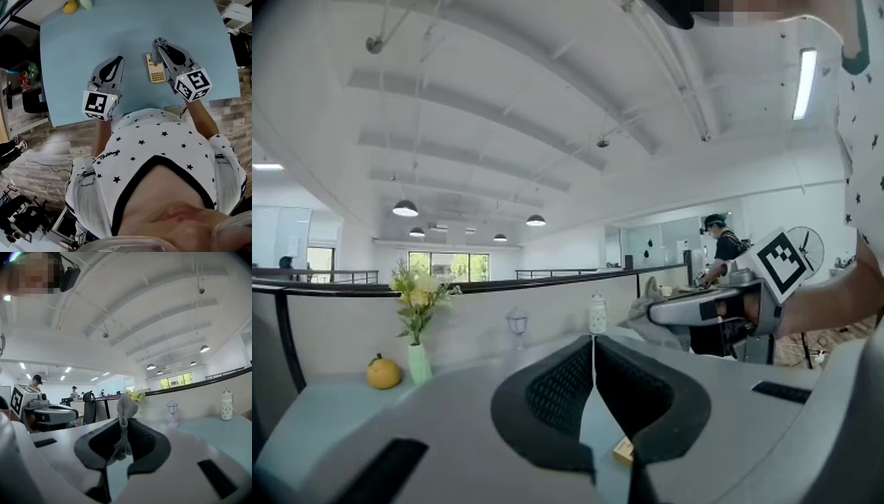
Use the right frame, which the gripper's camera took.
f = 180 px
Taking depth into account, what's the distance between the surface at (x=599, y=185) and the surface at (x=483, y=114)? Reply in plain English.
It comes to 3.31 m.
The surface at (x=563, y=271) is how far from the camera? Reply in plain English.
Estimated at 5.25 m.
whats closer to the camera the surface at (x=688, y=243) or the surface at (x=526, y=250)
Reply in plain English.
The surface at (x=688, y=243).
